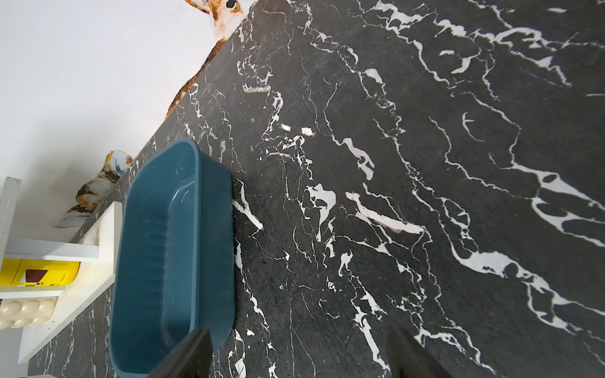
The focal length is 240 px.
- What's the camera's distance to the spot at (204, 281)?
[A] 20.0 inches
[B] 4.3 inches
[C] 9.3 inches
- [C]
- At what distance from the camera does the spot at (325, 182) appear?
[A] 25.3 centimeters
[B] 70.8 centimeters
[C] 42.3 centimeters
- [A]
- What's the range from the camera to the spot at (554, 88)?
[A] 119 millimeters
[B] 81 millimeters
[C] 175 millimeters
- [C]
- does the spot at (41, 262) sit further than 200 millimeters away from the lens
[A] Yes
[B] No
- [A]
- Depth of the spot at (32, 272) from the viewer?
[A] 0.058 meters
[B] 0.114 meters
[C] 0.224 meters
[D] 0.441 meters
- [D]
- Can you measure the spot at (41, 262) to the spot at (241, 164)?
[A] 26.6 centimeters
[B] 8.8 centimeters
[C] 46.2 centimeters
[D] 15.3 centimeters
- [C]
